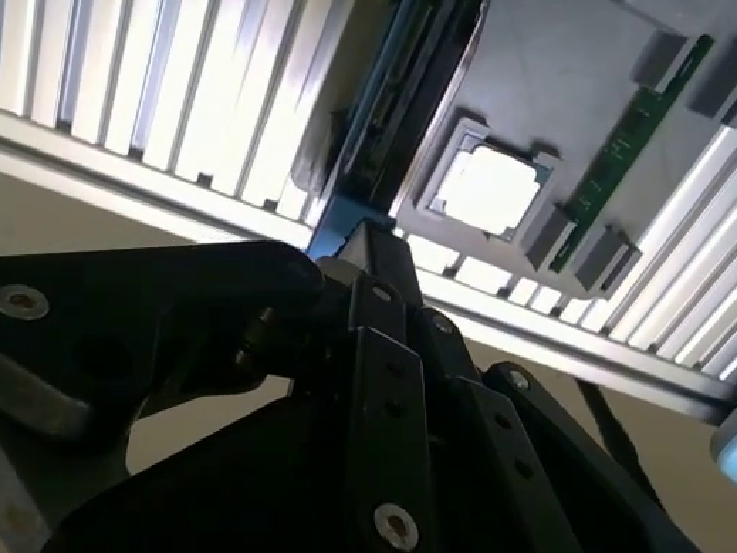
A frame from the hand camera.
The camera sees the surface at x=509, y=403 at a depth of 102 mm.
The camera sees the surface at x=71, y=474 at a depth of 67 mm.
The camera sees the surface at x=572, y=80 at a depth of 291 mm.
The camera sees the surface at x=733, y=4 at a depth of 261 mm.
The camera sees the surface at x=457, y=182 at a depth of 309 mm.
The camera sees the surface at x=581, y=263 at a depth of 343 mm.
